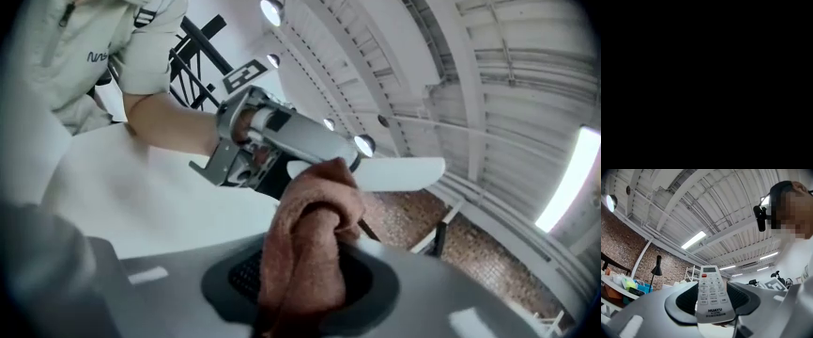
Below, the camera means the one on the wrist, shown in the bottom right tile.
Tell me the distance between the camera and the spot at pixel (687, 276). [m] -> approximately 2.73 m
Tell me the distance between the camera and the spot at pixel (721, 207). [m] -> approximately 1.44 m
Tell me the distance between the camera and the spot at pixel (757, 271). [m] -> approximately 3.86 m
